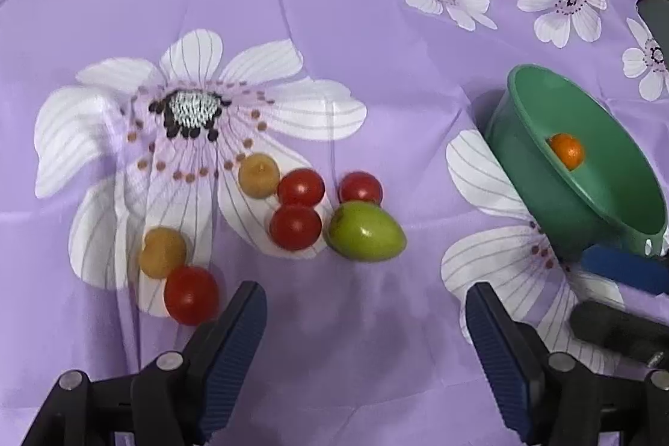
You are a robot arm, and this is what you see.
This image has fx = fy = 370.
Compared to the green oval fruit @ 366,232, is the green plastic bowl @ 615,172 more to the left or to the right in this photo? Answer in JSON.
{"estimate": "right"}
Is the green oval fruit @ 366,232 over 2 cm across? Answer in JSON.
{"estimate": true}
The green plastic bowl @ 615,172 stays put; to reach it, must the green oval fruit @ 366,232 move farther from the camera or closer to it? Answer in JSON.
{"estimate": "farther"}
